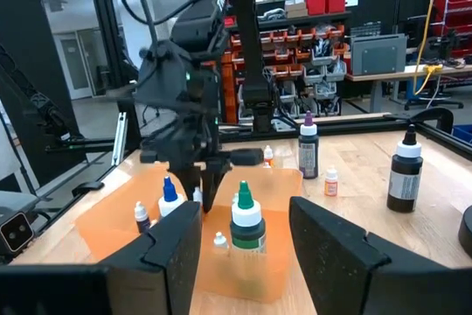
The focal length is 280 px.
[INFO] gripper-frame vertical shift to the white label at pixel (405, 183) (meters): down 0.107
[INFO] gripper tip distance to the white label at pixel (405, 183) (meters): 0.359
